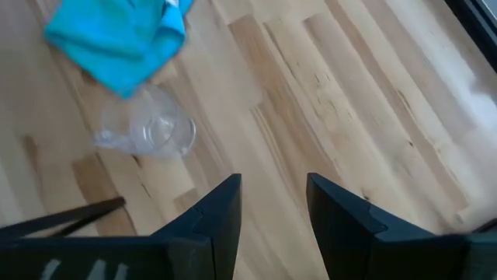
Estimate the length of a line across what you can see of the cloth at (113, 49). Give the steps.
True span ≈ 15.9 cm
Endpoints: (60, 49), (178, 49)
Span in pixels = 178 - 60 = 118 px
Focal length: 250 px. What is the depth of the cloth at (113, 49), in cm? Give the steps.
Depth = focal length × true span / span in pixels = 250 × 15.9 / 118 = 33.7 cm
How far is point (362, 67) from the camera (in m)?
0.334
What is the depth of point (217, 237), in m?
0.063
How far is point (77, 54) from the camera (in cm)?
33.4
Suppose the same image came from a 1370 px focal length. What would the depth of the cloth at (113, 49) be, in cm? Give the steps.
Depth = focal length × true span / span in pixels = 1370 × 15.9 / 118 = 184.6 cm
